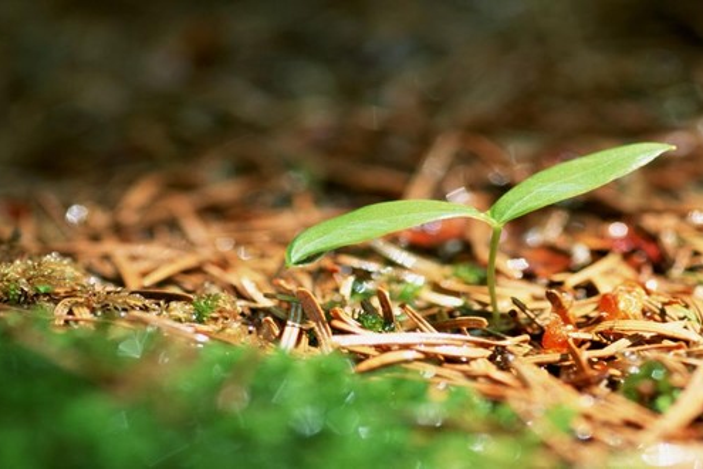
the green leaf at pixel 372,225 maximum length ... 2.1 cm
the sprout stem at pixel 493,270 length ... 1.1 cm
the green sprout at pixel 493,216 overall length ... 4.3 cm
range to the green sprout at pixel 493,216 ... 12.9 cm
